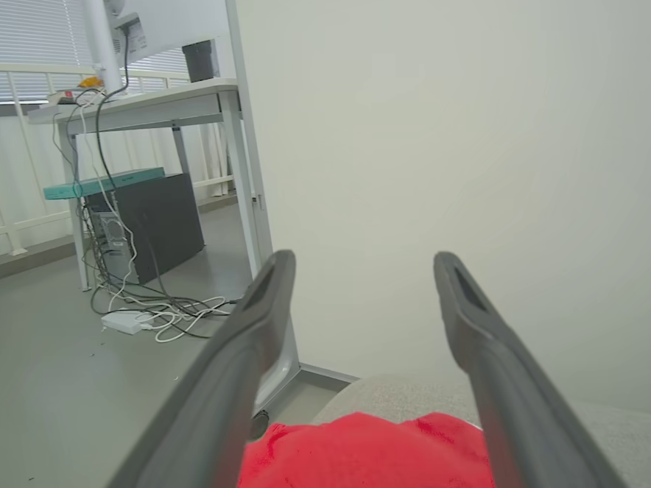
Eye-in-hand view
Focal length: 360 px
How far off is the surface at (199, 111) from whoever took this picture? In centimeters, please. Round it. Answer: 102 centimeters
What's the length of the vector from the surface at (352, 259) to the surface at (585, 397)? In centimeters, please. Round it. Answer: 49 centimeters
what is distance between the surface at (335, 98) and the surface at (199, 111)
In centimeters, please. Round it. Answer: 52 centimeters
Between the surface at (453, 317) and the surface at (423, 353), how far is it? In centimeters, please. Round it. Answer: 70 centimeters
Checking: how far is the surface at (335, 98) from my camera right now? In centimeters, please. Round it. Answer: 65 centimeters
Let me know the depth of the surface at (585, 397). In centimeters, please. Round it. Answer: 57 centimeters
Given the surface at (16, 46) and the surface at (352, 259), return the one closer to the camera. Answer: the surface at (352, 259)
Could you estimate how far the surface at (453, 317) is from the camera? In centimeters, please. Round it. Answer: 8 centimeters
